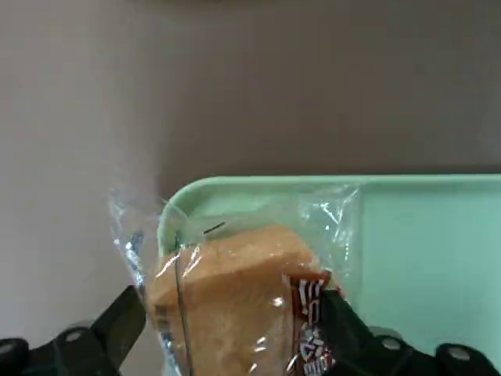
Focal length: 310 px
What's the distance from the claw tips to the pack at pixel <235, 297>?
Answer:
29 millimetres.
